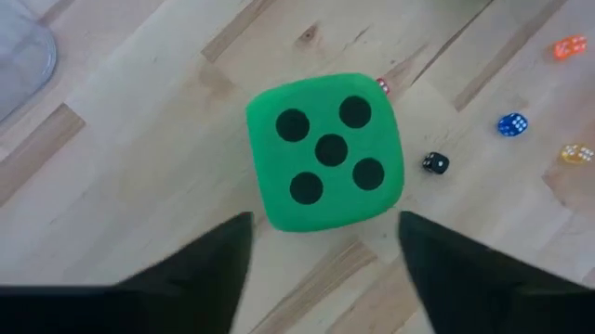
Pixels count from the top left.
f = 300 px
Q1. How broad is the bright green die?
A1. Probably around 7.5 cm.

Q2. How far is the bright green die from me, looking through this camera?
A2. It's 15.3 cm away.

